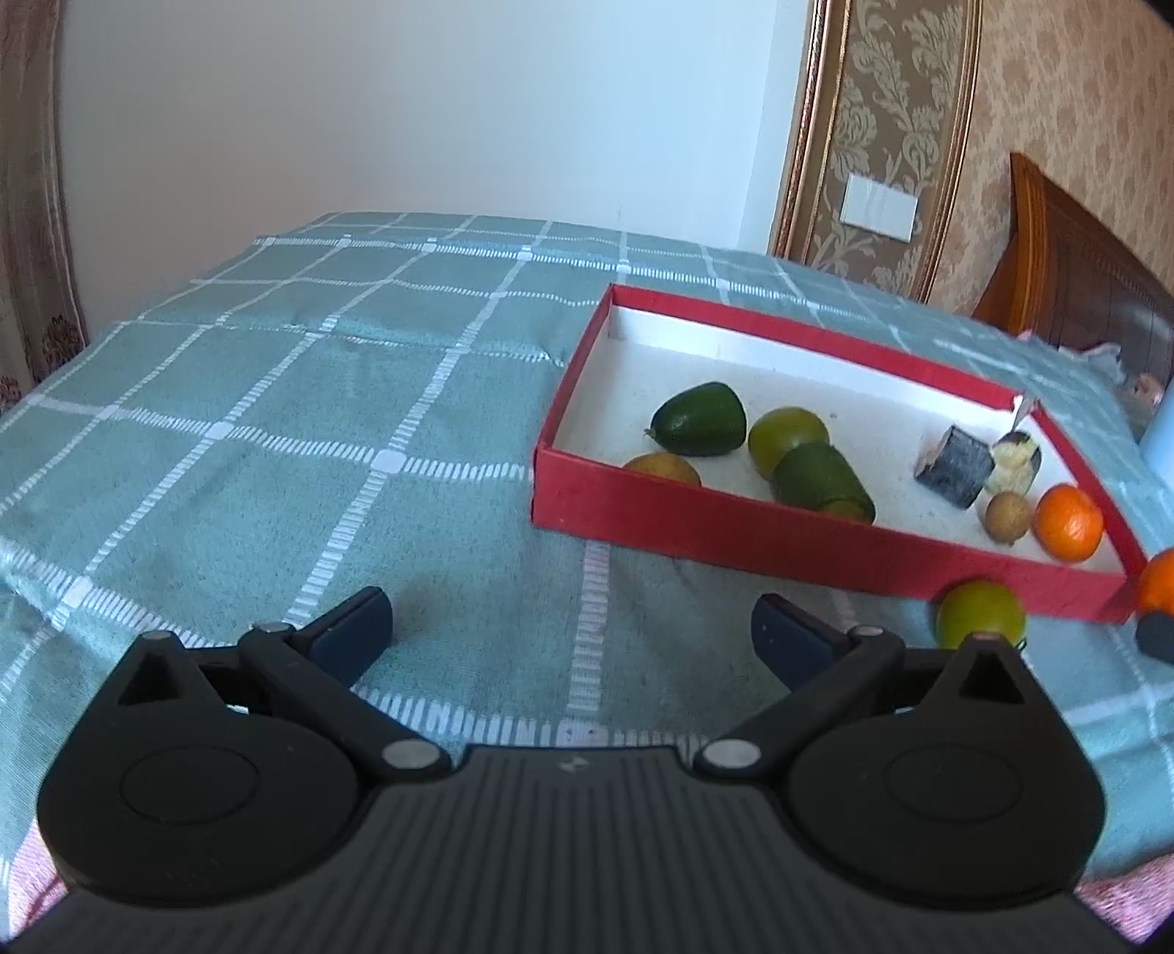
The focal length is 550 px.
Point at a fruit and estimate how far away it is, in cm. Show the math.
Pixel: (698, 422)
Opposite edges: (655, 441), (742, 407)
Span in the image = sqrt((742 - 655)^2 + (441 - 407)^2) = 93 px
Real span ≈ 4.0 cm
Depth = focal length * real span / span in the image = 550 * 4.0 / 93 = 23.7 cm
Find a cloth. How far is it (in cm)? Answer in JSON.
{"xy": [320, 422], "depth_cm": 23.2}
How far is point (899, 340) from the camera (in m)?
0.446
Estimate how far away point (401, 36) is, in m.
0.590
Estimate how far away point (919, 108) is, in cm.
66.8
